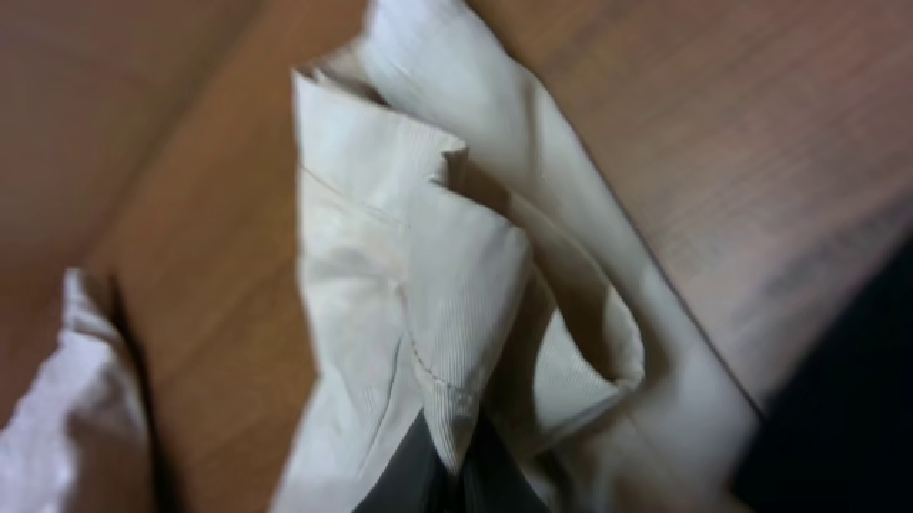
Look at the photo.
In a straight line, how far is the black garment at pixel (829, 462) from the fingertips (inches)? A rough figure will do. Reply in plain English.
Around 3 inches, I'd say.

